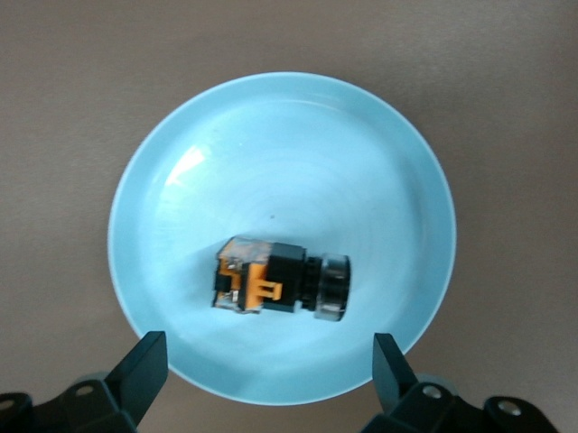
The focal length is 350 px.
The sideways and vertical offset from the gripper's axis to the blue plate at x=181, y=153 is 46 mm to the left and 95 mm up.
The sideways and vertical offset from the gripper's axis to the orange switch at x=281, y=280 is 5 mm to the right and 32 mm up.
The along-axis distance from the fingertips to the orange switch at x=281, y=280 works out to 11 mm.
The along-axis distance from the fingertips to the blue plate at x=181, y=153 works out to 25 mm.
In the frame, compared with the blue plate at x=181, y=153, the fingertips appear lower.
